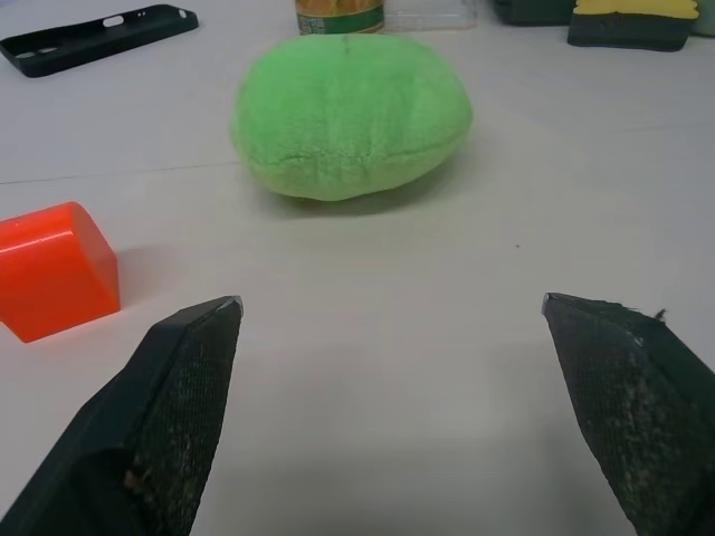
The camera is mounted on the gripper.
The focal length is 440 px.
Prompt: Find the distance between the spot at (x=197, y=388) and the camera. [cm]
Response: 7.4

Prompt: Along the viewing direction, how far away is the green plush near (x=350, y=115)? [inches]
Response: 5.9

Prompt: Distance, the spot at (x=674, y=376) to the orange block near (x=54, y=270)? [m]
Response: 0.156

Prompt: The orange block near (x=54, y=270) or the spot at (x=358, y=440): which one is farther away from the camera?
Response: orange block near (x=54, y=270)

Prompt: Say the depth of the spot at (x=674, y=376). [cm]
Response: 6.3

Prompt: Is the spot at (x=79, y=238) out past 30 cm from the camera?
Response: no

